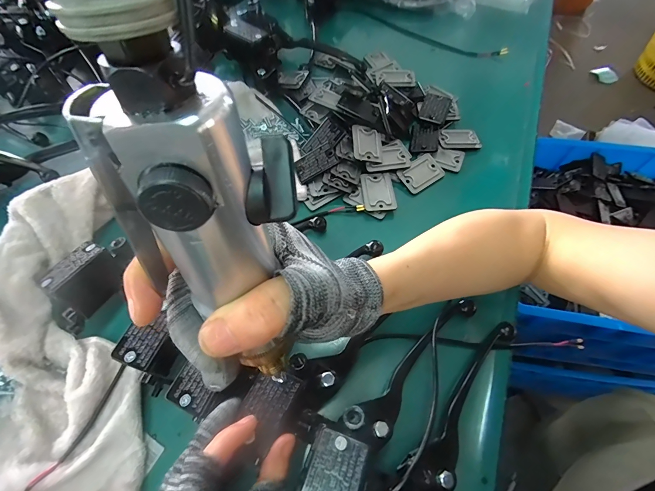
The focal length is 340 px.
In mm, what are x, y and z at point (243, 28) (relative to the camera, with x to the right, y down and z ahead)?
(-115, -296, 456)

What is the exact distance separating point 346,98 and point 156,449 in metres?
0.418

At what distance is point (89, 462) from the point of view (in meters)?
0.257

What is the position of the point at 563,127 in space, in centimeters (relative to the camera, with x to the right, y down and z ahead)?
(102.7, -51.5, 146.3)

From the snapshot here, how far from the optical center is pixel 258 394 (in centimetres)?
23.8

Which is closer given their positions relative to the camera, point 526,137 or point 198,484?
point 198,484

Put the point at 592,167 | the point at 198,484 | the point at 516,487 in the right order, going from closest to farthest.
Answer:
the point at 198,484
the point at 516,487
the point at 592,167

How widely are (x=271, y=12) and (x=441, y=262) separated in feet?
2.221

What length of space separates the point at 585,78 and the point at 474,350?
217.8cm

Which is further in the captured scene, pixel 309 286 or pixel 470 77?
pixel 470 77

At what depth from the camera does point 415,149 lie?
42.3 centimetres

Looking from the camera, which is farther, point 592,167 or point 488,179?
point 592,167

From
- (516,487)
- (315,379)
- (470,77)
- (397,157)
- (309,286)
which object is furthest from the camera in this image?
(470,77)

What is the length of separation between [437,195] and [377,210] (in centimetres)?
8.4

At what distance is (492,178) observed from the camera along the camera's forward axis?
16.09 inches

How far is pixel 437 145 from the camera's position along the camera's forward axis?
424 mm

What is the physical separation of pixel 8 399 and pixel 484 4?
862 millimetres

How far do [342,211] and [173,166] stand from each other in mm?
308

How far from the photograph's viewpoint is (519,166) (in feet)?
1.341

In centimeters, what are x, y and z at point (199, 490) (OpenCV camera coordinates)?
(-6.9, 13.1, 18.0)

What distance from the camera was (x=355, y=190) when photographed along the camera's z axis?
39.6 cm

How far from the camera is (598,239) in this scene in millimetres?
246

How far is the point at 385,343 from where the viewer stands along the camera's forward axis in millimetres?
312
